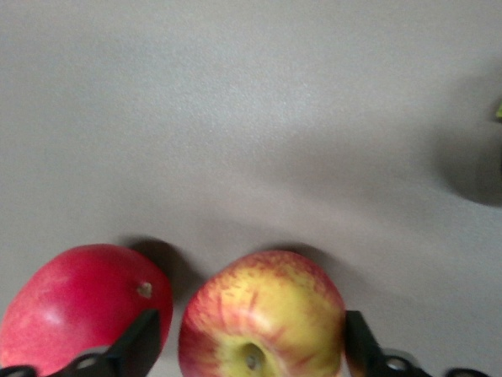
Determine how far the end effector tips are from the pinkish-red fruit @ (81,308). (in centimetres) Distance from the claw tips to the pinkish-red fruit @ (81,308) is estimated at 7.8 cm.
